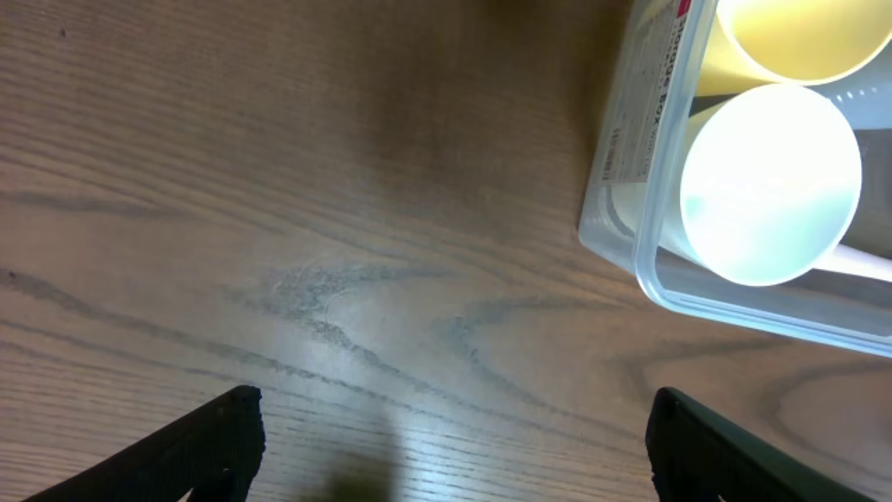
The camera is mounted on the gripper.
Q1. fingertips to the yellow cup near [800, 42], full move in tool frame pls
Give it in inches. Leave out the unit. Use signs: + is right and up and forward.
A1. 6.0, 2.7, 5.7

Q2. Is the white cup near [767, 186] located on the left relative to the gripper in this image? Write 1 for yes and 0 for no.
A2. 0

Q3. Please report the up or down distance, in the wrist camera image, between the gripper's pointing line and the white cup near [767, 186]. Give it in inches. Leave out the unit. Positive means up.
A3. 0.7

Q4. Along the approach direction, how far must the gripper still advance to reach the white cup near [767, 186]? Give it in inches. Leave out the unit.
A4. 4.2

